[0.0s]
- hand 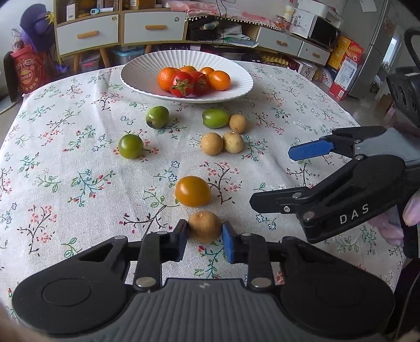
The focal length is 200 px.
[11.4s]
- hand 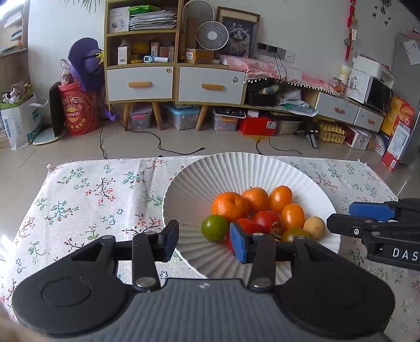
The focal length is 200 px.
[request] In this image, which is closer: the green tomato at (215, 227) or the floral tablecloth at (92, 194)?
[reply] The green tomato.
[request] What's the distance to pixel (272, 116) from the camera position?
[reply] Around 1.134 meters.
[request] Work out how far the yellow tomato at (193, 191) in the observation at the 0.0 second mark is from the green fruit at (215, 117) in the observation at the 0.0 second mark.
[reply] Around 0.115 meters.
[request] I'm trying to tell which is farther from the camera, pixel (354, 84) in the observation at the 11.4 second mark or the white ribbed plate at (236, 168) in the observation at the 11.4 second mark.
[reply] Pixel (354, 84) in the observation at the 11.4 second mark.
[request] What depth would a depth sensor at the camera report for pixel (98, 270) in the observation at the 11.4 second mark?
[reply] Around 0.061 meters.
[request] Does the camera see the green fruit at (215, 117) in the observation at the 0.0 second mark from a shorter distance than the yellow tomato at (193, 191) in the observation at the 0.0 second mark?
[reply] No.
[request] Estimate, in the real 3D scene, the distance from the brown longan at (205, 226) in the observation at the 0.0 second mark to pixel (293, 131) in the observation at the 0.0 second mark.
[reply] Around 0.235 meters.
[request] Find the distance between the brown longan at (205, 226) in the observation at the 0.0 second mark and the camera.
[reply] Around 0.143 meters.
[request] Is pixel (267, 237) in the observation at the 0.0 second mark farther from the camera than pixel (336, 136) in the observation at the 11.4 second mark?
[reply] No.
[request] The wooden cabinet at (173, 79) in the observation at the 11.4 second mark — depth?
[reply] Around 0.912 meters.
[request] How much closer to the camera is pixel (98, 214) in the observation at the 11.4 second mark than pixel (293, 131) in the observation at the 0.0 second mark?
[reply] 0.063 meters.
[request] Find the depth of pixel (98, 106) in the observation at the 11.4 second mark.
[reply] Around 1.069 meters.
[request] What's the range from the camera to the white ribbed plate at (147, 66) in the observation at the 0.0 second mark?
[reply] Around 0.290 meters.
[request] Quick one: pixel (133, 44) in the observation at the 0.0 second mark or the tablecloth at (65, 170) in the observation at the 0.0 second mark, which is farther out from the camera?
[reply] Pixel (133, 44) in the observation at the 0.0 second mark.
